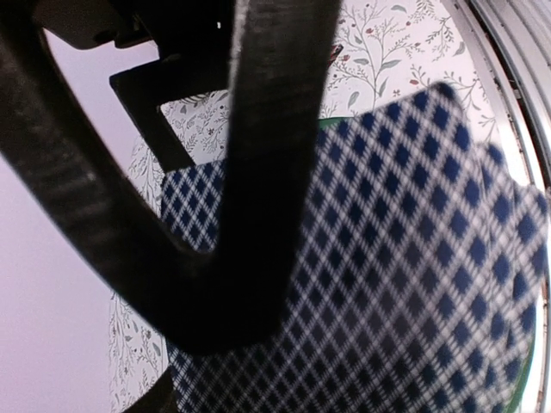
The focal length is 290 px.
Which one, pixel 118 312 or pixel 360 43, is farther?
pixel 118 312

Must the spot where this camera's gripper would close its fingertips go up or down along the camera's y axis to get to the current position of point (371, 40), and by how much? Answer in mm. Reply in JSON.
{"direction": "up", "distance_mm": 271}

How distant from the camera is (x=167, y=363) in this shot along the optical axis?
1.316 feet

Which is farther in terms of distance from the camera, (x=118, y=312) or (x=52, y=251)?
(x=118, y=312)

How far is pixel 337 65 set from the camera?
1.191 feet

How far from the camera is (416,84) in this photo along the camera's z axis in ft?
0.949

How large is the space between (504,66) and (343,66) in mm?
209

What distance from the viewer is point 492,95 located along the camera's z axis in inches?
9.17

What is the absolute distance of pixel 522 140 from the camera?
208mm

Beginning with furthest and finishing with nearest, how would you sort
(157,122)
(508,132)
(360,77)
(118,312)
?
(118,312), (360,77), (508,132), (157,122)

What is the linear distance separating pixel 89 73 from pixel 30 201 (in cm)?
34.2

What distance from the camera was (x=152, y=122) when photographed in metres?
0.103

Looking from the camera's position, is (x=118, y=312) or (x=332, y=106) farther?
(x=118, y=312)

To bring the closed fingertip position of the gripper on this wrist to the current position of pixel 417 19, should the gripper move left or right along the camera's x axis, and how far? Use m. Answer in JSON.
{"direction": "right", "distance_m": 0.191}

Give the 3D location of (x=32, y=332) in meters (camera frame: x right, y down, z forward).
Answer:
(-0.465, 0.250, 0.395)

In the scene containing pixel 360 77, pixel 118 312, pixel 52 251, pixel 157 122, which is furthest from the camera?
pixel 118 312

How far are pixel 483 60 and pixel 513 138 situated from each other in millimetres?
103

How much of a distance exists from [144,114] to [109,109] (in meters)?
0.657

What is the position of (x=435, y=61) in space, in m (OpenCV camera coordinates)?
(0.189, -0.166, 0.281)

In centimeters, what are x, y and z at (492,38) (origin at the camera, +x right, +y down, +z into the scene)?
(26.2, -19.6, 24.3)

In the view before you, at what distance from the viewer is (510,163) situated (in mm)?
212

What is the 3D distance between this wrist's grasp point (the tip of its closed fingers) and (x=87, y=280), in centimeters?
59.3

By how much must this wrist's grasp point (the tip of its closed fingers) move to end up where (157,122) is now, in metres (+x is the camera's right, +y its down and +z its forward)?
(-0.044, -0.083, 0.010)

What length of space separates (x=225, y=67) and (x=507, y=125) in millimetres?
276

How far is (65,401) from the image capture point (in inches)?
15.83

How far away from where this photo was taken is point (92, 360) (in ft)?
1.587

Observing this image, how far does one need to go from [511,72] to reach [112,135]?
75.8 centimetres
